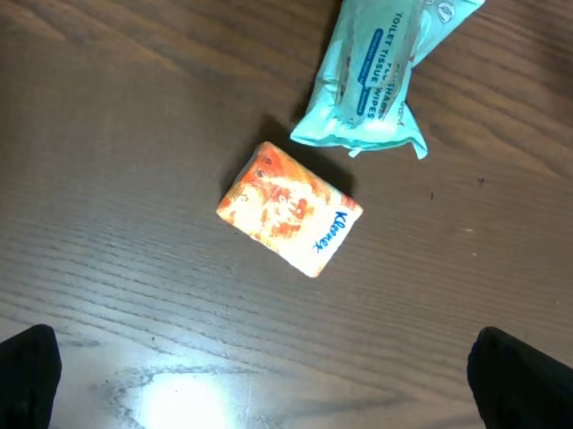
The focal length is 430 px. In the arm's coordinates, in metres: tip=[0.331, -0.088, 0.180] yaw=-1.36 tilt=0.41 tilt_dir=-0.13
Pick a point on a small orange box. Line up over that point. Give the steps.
Small orange box: pixel (283, 205)
Where the gripper would land: (218, 230)
Error right in the picture ≈ 0.037 m
Error up in the picture ≈ 0.019 m
Picture right, in the arm's axes = (cos(yaw), sin(yaw)) = (cos(-1.36), sin(-1.36)) = (0.209, -0.978)
Picture up, in the arm's axes = (-sin(yaw), cos(yaw)) = (0.978, 0.209)
Move = error right · picture right + error up · picture up = 0.037 · (0.209, -0.978) + 0.019 · (0.978, 0.209) = (0.026, -0.032) m
Goal = tip + move = (0.331, -0.088) + (0.026, -0.032) = (0.357, -0.120) m
Length of the move = √(0.026² + (-0.032)²) = 0.041 m
Already lined up (within 0.02 m)? 0.041 ≥ 0.02, so no
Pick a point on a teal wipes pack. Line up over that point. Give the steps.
Teal wipes pack: pixel (408, 4)
Where the gripper would land: (218, 230)
Error right in the picture ≈ 0.103 m
Error up in the picture ≈ 0.134 m
Picture right, in the arm's axes = (cos(yaw), sin(yaw)) = (cos(-1.36), sin(-1.36)) = (0.209, -0.978)
Picture up, in the arm's axes = (-sin(yaw), cos(yaw)) = (0.978, 0.209)
Move = error right · picture right + error up · picture up = 0.103 · (0.209, -0.978) + 0.134 · (0.978, 0.209) = (0.153, -0.073) m
Goal = tip + move = (0.331, -0.088) + (0.153, -0.073) = (0.484, -0.161) m
Length of the move = √(0.153² + (-0.073)²) = 0.170 m
Already lined up (within 0.02 m)? 0.170 ≥ 0.02, so no
